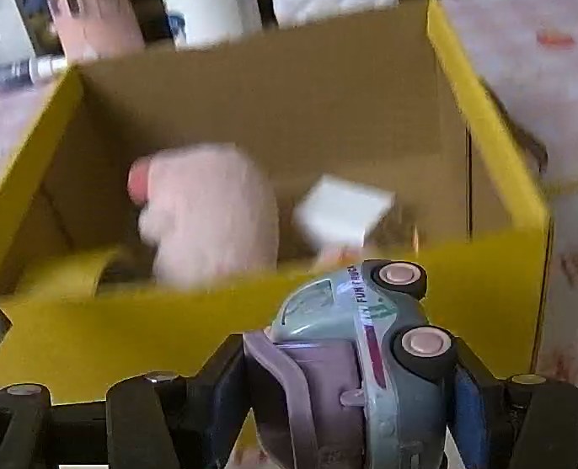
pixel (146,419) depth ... 8.6 centimeters.
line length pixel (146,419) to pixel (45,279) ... 23.0 centimeters.
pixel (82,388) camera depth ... 26.5 centimeters.
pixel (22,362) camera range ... 25.3 centimeters.
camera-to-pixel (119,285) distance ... 30.4 centimeters.
